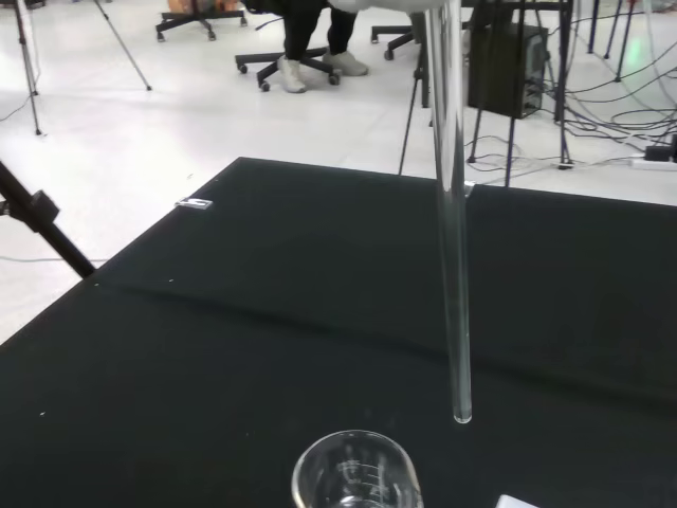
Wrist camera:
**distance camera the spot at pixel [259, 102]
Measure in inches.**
126.2 inches.

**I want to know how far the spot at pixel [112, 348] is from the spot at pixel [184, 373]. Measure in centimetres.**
8.4 centimetres.

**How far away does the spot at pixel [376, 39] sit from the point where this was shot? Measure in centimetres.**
392.9 centimetres.

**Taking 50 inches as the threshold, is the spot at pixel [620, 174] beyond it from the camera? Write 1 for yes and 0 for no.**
1

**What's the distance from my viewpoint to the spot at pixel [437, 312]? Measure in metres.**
0.621 metres.

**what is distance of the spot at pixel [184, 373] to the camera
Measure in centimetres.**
57.3 centimetres.

